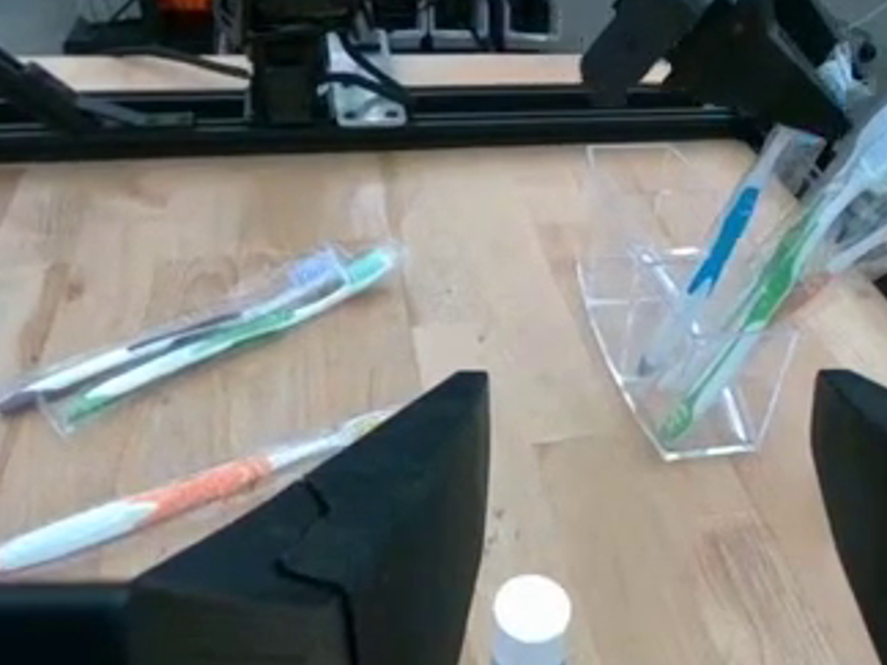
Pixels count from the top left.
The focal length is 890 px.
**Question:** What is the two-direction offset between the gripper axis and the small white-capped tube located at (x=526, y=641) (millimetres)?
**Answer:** 22 mm to the left, then 135 mm down.

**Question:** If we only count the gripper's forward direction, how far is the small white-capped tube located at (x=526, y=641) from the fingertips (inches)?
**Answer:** 3.9 in.

